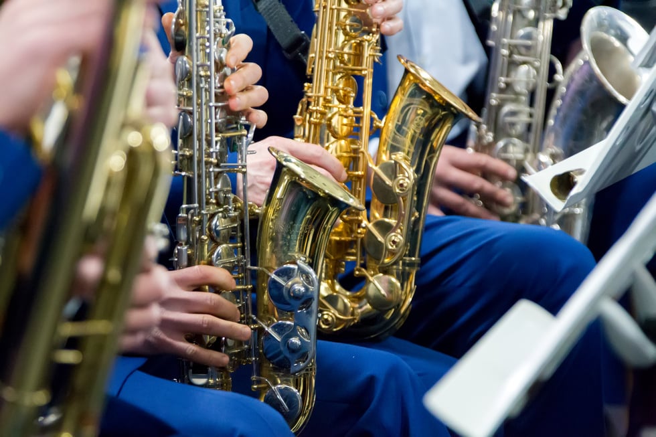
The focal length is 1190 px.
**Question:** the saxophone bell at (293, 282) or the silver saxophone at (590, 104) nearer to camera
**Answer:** The saxophone bell is closer to the camera.

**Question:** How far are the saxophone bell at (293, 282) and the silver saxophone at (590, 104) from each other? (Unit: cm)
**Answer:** Straight line: 61.2 centimetres.

